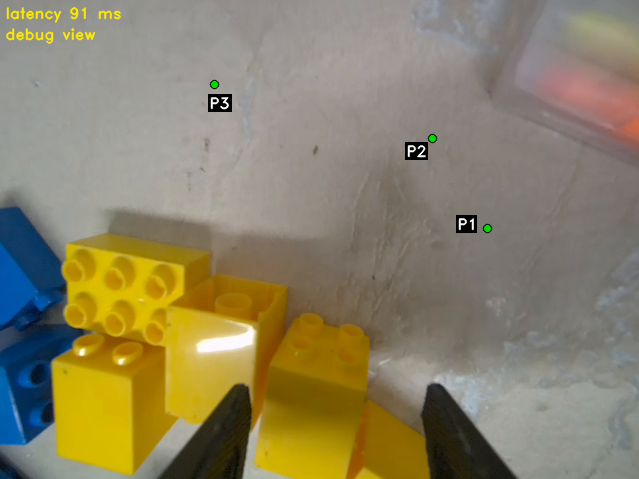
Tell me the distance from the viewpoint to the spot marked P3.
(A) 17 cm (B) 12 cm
B

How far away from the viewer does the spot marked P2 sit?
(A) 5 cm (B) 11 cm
B

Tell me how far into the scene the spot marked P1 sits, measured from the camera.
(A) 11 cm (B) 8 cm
A

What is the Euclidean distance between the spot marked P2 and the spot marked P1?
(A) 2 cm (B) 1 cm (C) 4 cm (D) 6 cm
C

